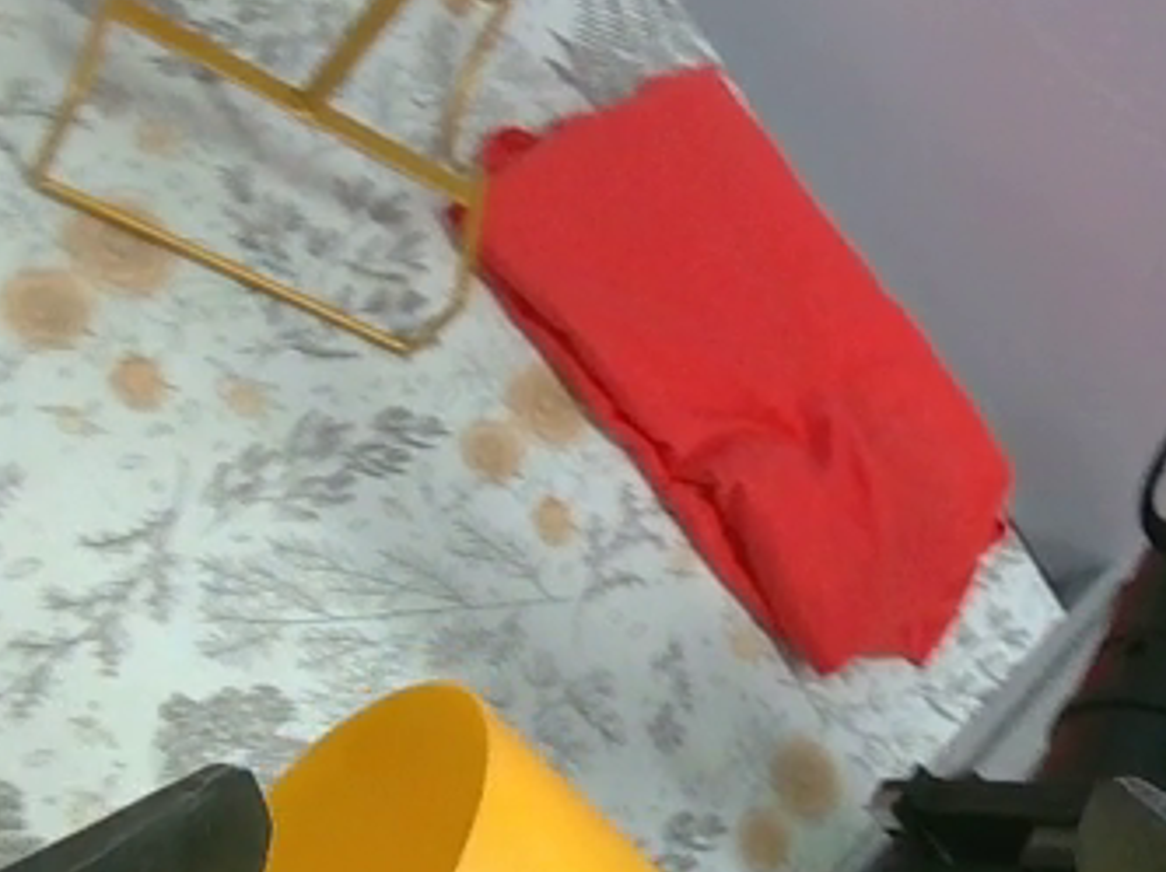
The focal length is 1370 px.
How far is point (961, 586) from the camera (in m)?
0.705
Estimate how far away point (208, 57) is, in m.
0.486
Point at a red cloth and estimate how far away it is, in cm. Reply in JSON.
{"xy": [660, 250], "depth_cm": 62.9}
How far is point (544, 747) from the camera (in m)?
0.541
